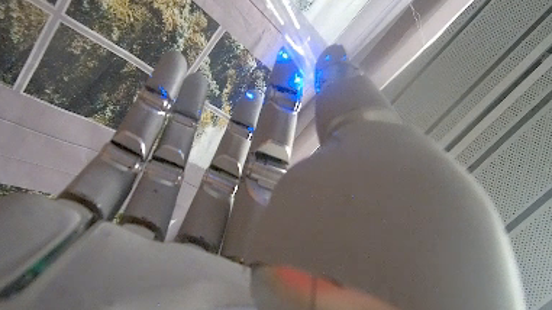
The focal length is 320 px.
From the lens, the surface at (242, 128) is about 0.138 m away.
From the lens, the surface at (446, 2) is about 0.667 m away.
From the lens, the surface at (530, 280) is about 1.020 m away.
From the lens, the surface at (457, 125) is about 1.257 m away.
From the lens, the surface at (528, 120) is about 1.153 m away.
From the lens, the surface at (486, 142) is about 1.193 m away.
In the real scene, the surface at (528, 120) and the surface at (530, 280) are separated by 0.459 m, point to point.
